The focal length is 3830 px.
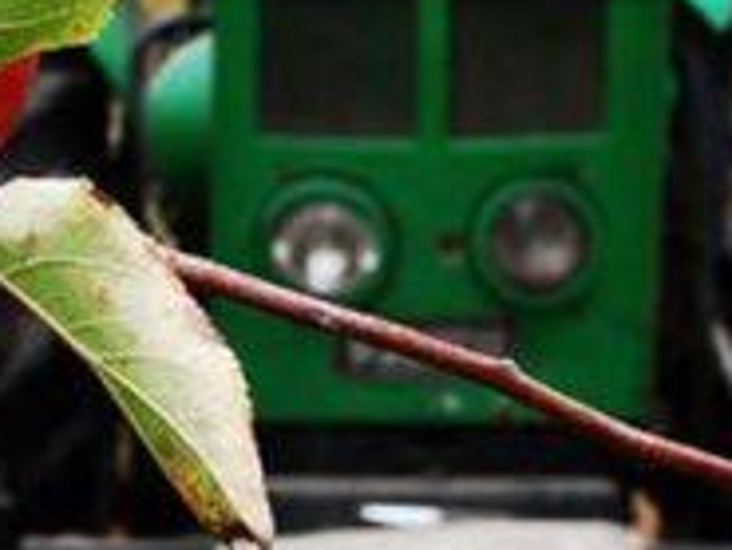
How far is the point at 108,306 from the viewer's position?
0.68m

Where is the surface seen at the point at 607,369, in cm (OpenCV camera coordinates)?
(26, 10, 412)

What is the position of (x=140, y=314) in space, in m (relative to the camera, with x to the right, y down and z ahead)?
(-0.04, 0.01, 0.68)

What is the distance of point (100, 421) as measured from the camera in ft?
14.6

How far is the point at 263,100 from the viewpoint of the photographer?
159 inches

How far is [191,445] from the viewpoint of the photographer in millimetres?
673

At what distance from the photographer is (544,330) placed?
4111mm

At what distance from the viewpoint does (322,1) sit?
4.00 metres

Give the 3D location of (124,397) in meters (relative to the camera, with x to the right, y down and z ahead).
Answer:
(-0.04, 0.02, 0.68)

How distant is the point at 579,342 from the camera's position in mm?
4118

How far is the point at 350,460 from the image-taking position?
13.4 feet

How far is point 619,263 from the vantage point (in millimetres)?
4115
